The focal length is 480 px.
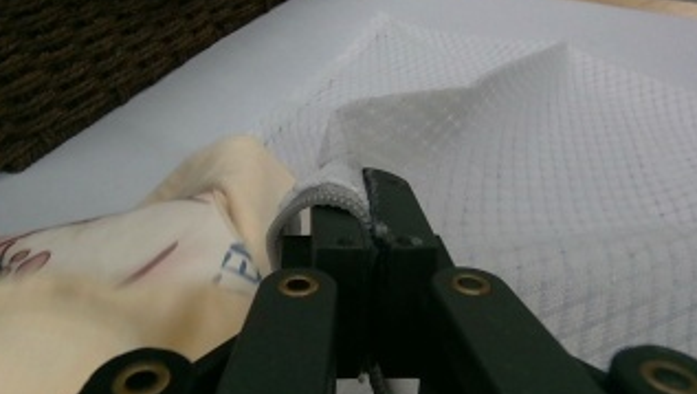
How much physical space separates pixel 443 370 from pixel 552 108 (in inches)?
9.25

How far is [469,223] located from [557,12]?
23.5 cm

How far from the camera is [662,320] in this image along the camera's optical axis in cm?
17.9

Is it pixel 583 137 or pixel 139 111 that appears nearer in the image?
pixel 583 137

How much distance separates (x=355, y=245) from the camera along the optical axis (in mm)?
83

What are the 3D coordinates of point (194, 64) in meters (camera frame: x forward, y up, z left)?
(0.337, 0.094, 0.110)

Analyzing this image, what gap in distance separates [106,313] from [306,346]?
8.4 centimetres

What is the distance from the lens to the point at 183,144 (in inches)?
10.64

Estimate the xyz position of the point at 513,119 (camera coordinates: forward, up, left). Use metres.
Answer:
(0.266, 0.042, -0.090)

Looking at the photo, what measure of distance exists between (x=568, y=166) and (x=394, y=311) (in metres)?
0.188

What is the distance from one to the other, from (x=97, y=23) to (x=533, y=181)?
0.835 feet

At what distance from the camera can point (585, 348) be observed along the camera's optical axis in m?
0.173

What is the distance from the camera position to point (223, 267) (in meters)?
0.132

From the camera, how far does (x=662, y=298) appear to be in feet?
0.605

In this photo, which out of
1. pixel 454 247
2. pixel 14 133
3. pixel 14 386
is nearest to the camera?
pixel 14 386

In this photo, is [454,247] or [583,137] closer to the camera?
[454,247]

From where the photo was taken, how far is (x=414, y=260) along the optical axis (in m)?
0.081

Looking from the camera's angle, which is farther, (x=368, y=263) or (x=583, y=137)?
(x=583, y=137)

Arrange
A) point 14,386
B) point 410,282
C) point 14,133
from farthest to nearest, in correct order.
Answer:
point 14,133, point 14,386, point 410,282

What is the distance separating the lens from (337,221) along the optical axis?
92 mm

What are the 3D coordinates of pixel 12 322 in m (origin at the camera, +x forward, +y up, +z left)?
(0.115, -0.031, 0.084)

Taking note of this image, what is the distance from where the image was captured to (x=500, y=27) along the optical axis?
1.140 ft
